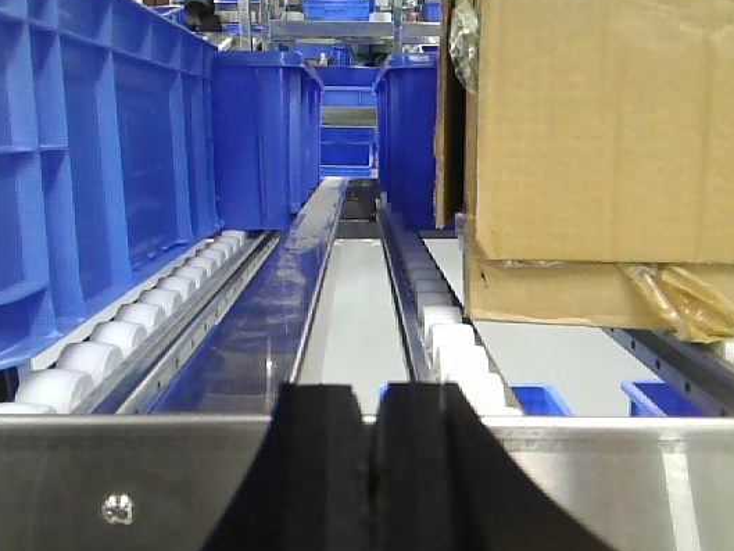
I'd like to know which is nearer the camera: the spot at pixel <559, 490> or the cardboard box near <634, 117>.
the spot at pixel <559, 490>
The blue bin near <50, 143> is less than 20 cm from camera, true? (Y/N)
N
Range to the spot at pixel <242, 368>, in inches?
11.5 in
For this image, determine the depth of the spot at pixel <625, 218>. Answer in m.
0.334 m
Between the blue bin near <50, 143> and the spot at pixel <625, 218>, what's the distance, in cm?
26.5 cm
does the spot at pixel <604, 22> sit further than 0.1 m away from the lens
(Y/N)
Y
